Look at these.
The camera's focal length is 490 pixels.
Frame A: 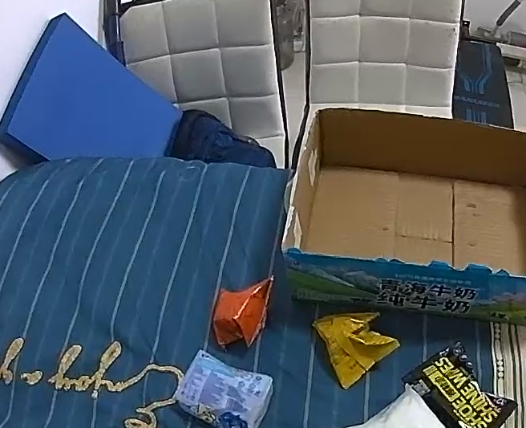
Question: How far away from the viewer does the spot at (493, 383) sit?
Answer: 21.4 inches

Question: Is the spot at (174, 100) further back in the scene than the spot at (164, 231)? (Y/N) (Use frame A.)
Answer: Y

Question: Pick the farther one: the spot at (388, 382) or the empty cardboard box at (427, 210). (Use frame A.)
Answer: the empty cardboard box at (427, 210)

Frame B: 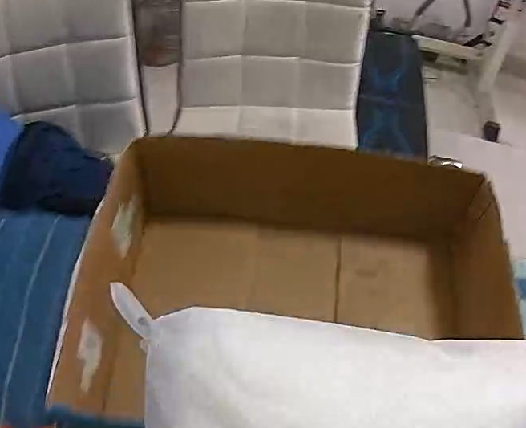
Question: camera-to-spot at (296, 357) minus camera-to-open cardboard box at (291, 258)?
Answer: -19.5 inches

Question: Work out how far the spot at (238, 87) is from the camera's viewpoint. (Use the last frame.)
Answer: 50.2 inches

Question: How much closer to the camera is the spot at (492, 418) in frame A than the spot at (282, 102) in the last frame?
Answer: 31.9 inches

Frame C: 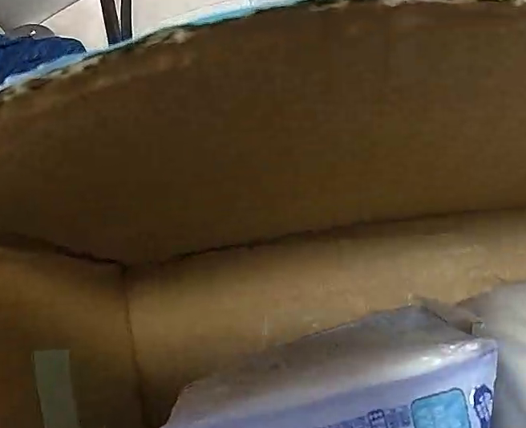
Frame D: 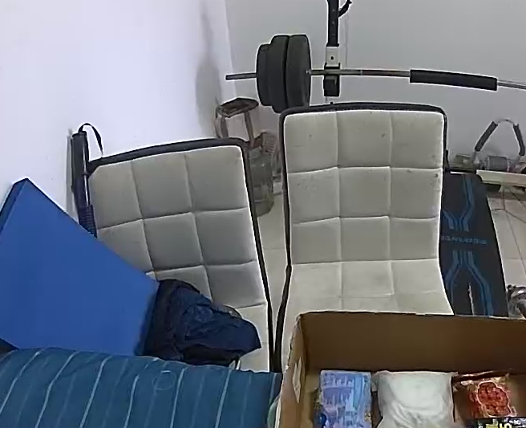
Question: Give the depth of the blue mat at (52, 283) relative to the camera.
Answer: 36.7 inches

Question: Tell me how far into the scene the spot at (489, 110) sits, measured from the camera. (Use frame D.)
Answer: 88.1 inches

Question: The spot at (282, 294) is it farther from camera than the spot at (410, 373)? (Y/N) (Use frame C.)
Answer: Y

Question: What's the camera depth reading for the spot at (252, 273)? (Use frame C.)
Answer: 6.1 inches

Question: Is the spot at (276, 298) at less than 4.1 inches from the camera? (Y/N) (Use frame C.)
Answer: N

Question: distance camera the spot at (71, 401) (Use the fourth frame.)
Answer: 28.2 inches

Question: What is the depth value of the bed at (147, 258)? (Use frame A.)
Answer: 28.7 inches

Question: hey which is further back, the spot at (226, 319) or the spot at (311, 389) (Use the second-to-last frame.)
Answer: the spot at (226, 319)

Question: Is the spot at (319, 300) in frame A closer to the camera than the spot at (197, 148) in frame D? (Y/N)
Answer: Y

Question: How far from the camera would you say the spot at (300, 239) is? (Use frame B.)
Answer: 23.8 inches

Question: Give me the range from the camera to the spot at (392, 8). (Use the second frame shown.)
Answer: 86.2 inches

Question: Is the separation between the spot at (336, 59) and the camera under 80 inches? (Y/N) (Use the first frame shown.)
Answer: Y

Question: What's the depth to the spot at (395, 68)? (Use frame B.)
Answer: 75.5 inches

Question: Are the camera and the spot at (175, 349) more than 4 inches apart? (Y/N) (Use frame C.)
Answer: Y

